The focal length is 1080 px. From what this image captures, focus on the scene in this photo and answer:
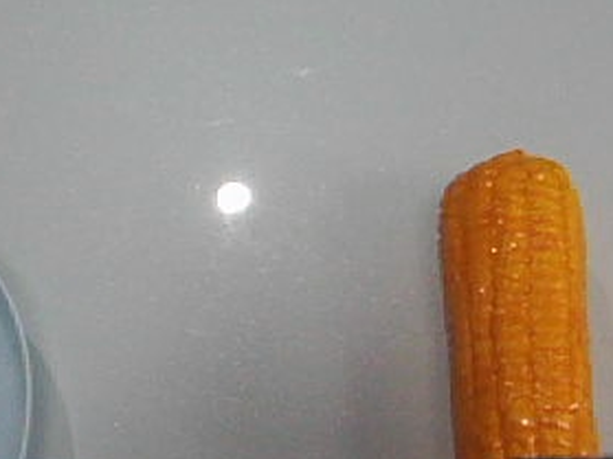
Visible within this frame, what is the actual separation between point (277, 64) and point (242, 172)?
0.05m

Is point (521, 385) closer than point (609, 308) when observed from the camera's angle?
Yes

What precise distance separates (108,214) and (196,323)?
0.191 ft

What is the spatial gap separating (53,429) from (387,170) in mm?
147

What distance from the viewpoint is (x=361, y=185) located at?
38.7 cm

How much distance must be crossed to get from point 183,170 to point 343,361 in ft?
0.32

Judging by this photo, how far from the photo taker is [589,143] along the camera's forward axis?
38.2 centimetres

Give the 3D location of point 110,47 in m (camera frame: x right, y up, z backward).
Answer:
(-0.079, 0.073, -0.435)

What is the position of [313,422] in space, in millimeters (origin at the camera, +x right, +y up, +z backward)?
(2, -62, -348)

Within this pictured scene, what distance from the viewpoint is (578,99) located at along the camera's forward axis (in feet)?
1.28

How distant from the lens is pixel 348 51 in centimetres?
41.6

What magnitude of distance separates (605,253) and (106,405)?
0.570 feet

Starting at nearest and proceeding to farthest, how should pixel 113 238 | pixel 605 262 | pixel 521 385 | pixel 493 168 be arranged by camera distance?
pixel 521 385, pixel 493 168, pixel 605 262, pixel 113 238

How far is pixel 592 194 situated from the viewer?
1.222 feet

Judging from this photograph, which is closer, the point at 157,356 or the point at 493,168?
the point at 493,168

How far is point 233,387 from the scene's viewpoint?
357 millimetres

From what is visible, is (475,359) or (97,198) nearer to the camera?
(475,359)

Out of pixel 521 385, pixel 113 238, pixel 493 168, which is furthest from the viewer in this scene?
pixel 113 238

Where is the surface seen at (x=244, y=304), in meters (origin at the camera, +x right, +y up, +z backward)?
(-0.021, -0.026, -0.371)

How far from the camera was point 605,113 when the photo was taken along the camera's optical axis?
387 mm

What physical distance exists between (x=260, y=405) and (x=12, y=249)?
114mm

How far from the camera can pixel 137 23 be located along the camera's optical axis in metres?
0.44

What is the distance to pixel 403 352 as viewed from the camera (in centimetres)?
35.5
